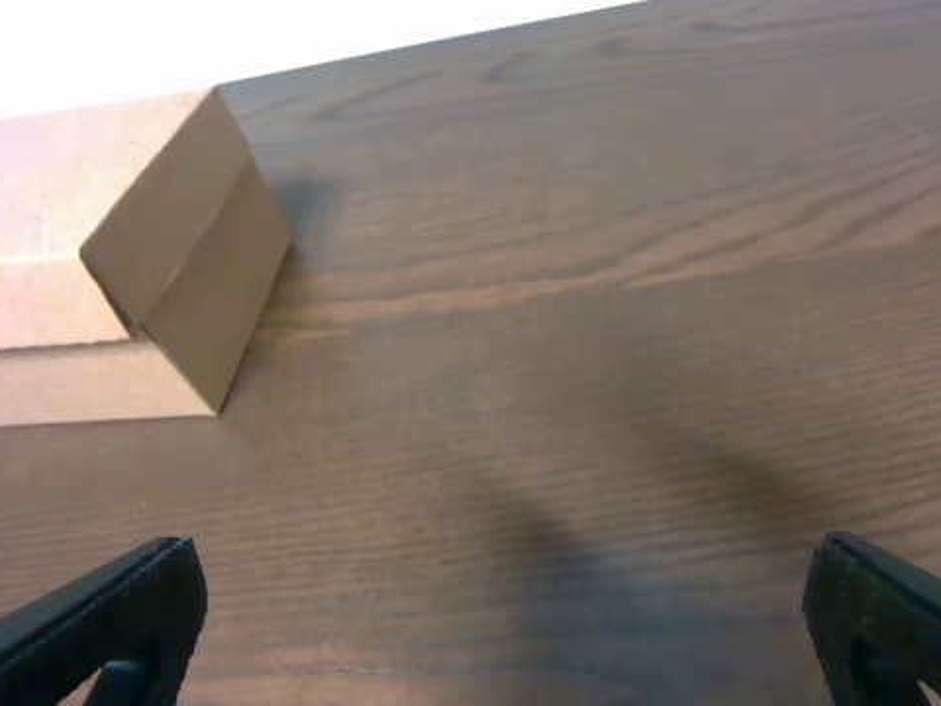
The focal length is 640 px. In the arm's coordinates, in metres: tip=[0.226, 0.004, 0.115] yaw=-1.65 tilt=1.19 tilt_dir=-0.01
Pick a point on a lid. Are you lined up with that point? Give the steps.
Lid: pixel (46, 208)
Spot straight below the gripper: below the image
Error right in the image: about -0.187 m
Error up in the image: about 0.172 m
Image right, in the arm's axes = (cos(yaw), sin(yaw)) = (cos(-1.65), sin(-1.65)) = (-0.079, -0.997)
Image up, in the arm's axes = (-sin(yaw), cos(yaw)) = (0.997, -0.079)
Move = error right * image right + error up * image up = -0.187 * (-0.079, -0.997) + 0.172 * (0.997, -0.079) = (0.186, 0.173) m
Target = tip + move = (0.226, 0.004) + (0.186, 0.173) = (0.412, 0.177) m
Length of the move = sqrt(0.186^2 + 0.173^2) = 0.254 m
Lined up (within 0.02 m)? 0.254 >= 0.02, so no
